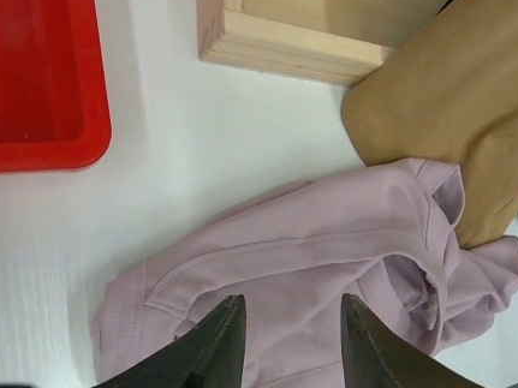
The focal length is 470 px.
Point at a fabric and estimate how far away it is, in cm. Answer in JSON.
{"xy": [367, 232], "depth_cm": 36.7}
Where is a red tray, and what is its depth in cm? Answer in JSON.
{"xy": [3, 88], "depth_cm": 28.2}
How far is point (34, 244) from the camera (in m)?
0.291
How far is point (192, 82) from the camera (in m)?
0.344
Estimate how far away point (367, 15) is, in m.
0.421
